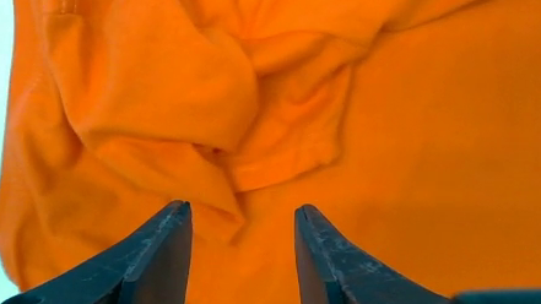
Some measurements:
- the orange cloth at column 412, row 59 separation from fingertips: 166 mm
